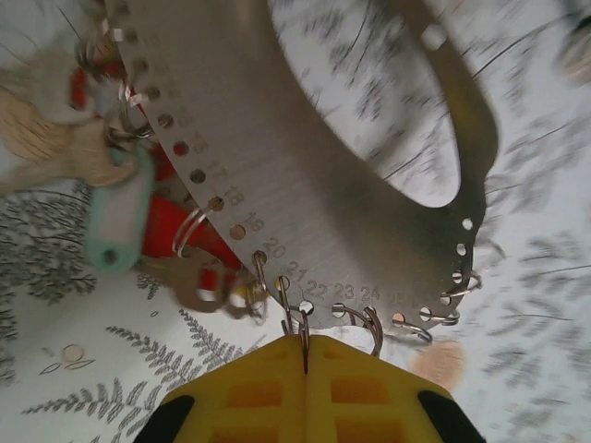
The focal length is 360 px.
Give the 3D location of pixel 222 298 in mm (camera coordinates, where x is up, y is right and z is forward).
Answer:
(-32, -32, 150)

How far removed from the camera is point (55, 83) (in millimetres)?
131

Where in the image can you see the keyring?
[260, 273]

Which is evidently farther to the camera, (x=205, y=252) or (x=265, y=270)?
(x=205, y=252)

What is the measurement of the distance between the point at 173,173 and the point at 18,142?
0.06m

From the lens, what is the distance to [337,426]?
57 millimetres

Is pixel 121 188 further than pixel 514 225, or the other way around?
pixel 514 225

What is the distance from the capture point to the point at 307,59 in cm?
15.0

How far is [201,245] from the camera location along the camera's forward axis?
0.14 meters

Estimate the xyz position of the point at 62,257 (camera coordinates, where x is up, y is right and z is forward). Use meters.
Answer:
(-0.014, -0.090, 0.136)

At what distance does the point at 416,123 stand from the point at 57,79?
0.478 feet

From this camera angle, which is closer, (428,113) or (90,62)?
(90,62)

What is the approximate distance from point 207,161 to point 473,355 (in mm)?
160

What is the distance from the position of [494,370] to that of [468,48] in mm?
160

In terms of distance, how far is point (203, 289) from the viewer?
0.486ft

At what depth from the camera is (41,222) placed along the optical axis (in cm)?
13.4

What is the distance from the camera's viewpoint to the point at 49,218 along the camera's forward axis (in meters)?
0.13

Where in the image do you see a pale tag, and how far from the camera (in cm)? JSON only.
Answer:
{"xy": [120, 213], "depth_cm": 12.7}

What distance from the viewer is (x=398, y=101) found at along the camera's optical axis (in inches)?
6.31
